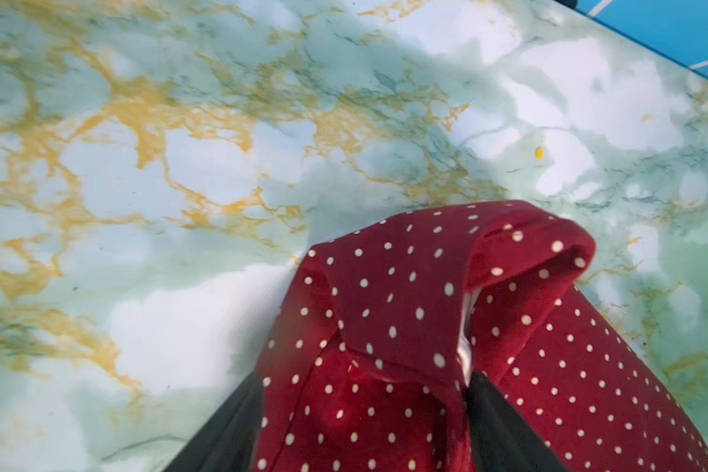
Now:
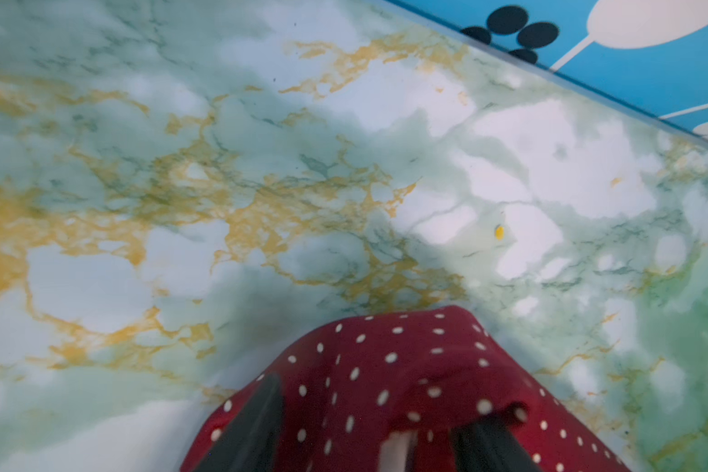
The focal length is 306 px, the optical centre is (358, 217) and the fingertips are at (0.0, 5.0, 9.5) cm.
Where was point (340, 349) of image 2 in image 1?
[419, 220]
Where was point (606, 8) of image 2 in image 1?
out of view
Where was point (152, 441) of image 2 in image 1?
[256, 294]
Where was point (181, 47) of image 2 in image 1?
out of view
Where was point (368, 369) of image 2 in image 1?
[451, 225]
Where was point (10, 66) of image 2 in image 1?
out of view
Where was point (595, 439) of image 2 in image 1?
[619, 336]
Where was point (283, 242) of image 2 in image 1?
[359, 144]
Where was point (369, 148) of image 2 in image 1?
[430, 69]
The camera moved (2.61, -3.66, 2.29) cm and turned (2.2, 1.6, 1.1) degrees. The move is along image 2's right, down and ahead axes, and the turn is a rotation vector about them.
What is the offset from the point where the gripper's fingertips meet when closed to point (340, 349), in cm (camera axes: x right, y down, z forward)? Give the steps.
Same point in image 1: (419, 220)
Lens distortion: small
Corrected for the turn = (419, 220) rotated by (-2.2, -1.6, -1.1) degrees = (410, 231)
Parallax in y = 231 − 349 = -118 px
Pixels from centre = 231 − 217 = 14 px
Depth = (focal length × move down − pixels from centre × move ahead) / parallax = (306 × (-3.66) − 14 × 2.29) / (-118) = (-1119.96 − 32.06) / (-118) = -1152.02 / (-118) = 9.8 cm
Right of the camera ≈ -0.6 cm
Down from the camera ≈ 4.0 cm
Offset = (right, down, depth) − fingertips = (-0.6, 4.0, 9.8) − (0.0, 5.0, 9.5) = (-0.6, -1.0, 0.3) cm
Would closing now pinch that exact spot? maybe
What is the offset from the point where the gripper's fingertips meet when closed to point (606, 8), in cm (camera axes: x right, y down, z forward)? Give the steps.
Same point in image 1: out of view, so can't triangulate
Depth ≈ 15.3 cm
Right of the camera ≈ 12.5 cm
Down from the camera ≈ -9.8 cm
Offset = (right, down, depth) − fingertips = (12.5, -9.8, 15.3) − (0.0, 5.0, 9.5) = (12.5, -14.8, 5.8) cm
Would closing now pinch that exact spot? no
